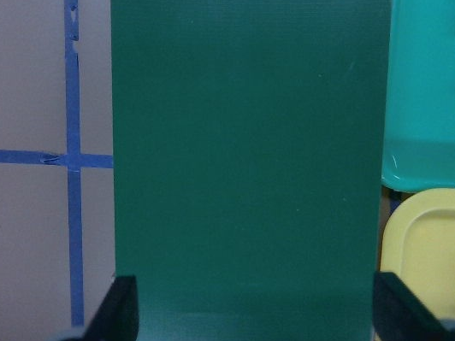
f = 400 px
So is the yellow tray at (439, 237) left of the fingers, or right of them?
right
